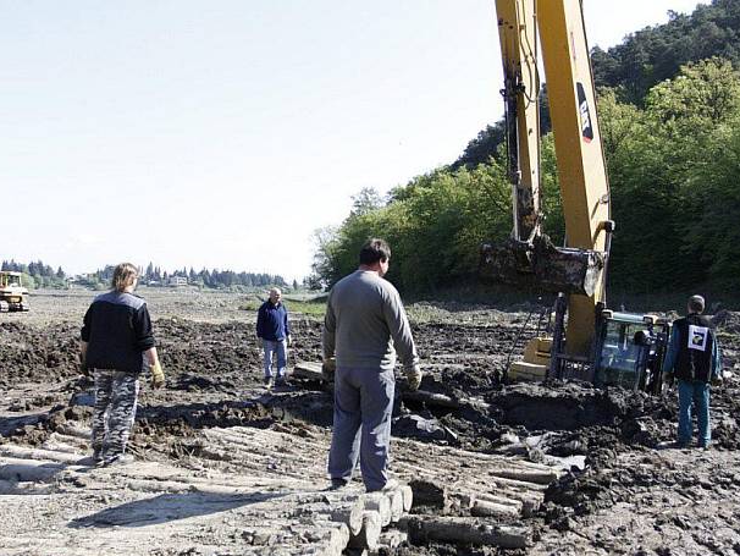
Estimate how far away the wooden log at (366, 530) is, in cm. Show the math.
Edges: (377, 511), (361, 549)
Real size ≈ 25.1 cm
Size in pixels = √((377 − 361)² + (549 − 511)²) = 41 px
Focal length ≈ 840 px
Distance from the camera = focal length × real size / size in pixels = 840 × 25.1 / 41 = 514.2 cm
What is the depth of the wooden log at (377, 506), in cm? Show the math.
Edges: (381, 493), (382, 526)
Real size ≈ 22.0 cm
Size in pixels = √((382 − 381)² + (526 − 493)²) = 33 px
Distance from the camera = focal length × real size / size in pixels = 840 × 22.0 / 33 = 560.0 cm
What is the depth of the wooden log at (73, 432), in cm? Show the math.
Edges: (57, 425), (90, 434)
Real size ≈ 35.6 cm
Size in pixels = √((90 − 57)² + (434 − 425)²) = 34 px
Distance from the camera = focal length × real size / size in pixels = 840 × 35.6 / 34 = 879.5 cm
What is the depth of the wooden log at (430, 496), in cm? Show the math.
Edges: (412, 494), (447, 494)
Real size ≈ 26.4 cm
Size in pixels = 447 − 412 = 35 px
Distance from the camera = focal length × real size / size in pixels = 840 × 26.4 / 35 = 633.6 cm
